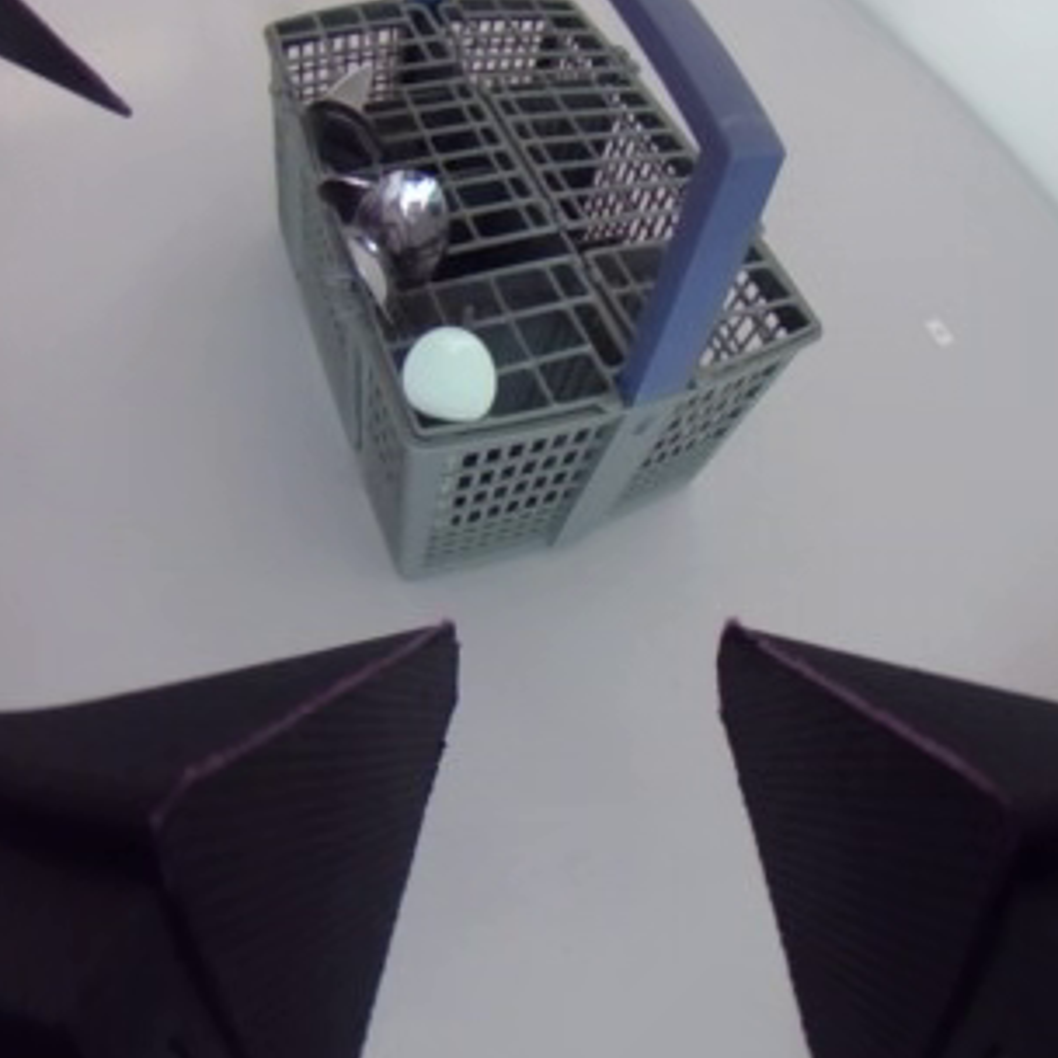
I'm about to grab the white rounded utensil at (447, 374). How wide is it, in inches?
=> Around 0.9 inches across.
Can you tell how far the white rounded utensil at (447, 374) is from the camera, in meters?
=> Approximately 0.193 meters.
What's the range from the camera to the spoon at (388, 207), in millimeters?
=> About 211 millimeters from the camera.
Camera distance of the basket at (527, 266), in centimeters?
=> It's 24.5 centimeters away.
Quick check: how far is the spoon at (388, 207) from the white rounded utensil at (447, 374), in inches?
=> 2.2 inches or so.
